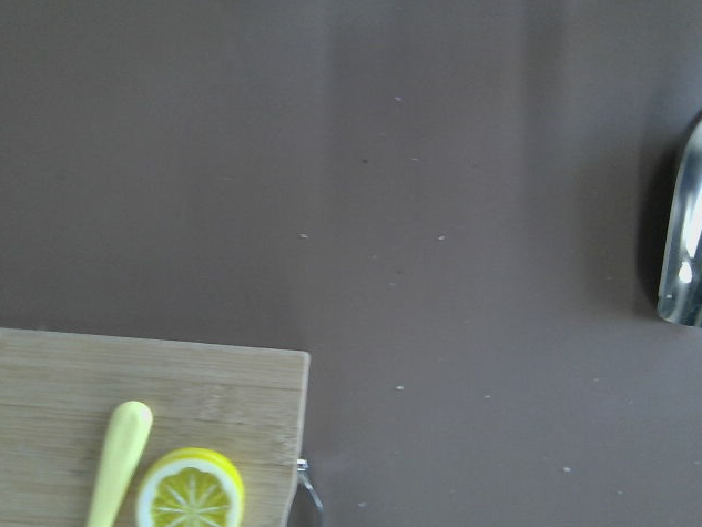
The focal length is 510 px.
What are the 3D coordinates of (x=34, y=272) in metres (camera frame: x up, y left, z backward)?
(-0.005, 0.195, -0.316)

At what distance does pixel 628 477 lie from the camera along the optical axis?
0.323 meters

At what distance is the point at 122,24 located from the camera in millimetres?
319

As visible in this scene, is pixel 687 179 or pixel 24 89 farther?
pixel 24 89

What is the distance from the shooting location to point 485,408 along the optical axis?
32.2 cm

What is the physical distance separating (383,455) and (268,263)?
0.139 m

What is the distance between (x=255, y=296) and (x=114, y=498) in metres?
0.138

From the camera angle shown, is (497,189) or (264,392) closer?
(264,392)

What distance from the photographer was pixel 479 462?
1.053 ft

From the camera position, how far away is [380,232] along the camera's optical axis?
12.64 inches

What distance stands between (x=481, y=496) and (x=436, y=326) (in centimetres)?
11.0

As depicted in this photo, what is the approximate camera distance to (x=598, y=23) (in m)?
0.326

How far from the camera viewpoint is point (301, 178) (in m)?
0.320

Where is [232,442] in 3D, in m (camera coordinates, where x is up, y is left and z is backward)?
(-0.105, 0.069, -0.300)

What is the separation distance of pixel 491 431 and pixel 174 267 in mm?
222

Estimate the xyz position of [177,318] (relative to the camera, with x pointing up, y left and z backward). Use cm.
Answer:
(-3.4, 10.7, -31.7)

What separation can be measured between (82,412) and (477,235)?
0.259 m

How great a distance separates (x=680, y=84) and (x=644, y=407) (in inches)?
8.16

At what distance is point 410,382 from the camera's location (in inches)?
12.62

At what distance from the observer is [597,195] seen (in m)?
0.324
